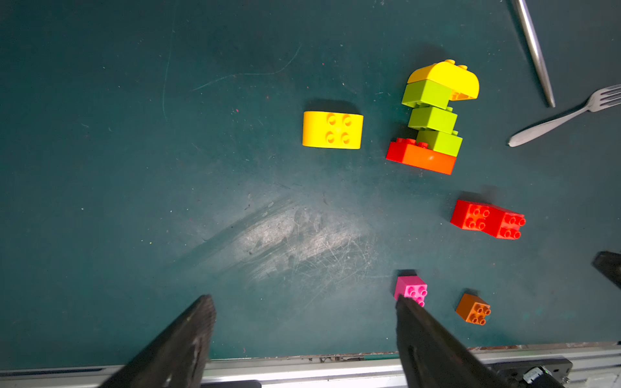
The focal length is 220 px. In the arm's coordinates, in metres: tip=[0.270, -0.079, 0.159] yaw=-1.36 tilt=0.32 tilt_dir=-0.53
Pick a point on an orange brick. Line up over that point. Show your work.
Orange brick: at (473, 310)
Spot straight below the gripper: (276, 204)
Error right in the image ≈ 0.280 m
Error up in the image ≈ -0.168 m
Image right, in the arm's axes = (cos(yaw), sin(yaw)) = (cos(-1.36), sin(-1.36)) = (0.209, -0.978)
Image up, in the arm's axes = (-sin(yaw), cos(yaw)) = (0.978, 0.209)
Move = error right × image right + error up × image up = 0.280 × (0.209, -0.978) + (-0.168) × (0.978, 0.209) = (-0.106, -0.309) m
New position = tip + move = (0.270, -0.079) + (-0.106, -0.309) = (0.164, -0.388) m
Length of the move = √((-0.106)² + (-0.309)²) = 0.327 m
Lined up already (within 0.02 m)? 0.327 ≥ 0.02, so no
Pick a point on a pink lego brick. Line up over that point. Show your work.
Pink lego brick: at (410, 285)
Spot straight below the gripper: (276, 204)
Error right in the image ≈ 0.169 m
Error up in the image ≈ -0.111 m
Image right, in the arm's axes = (cos(yaw), sin(yaw)) = (cos(-1.36), sin(-1.36)) = (0.209, -0.978)
Image up, in the arm's axes = (-sin(yaw), cos(yaw)) = (0.978, 0.209)
Move = error right × image right + error up × image up = 0.169 × (0.209, -0.978) + (-0.111) × (0.978, 0.209) = (-0.073, -0.188) m
New position = tip + move = (0.270, -0.079) + (-0.073, -0.188) = (0.197, -0.267) m
Length of the move = √((-0.073)² + (-0.188)²) = 0.202 m
Lined up already (within 0.02 m)? 0.202 ≥ 0.02, so no
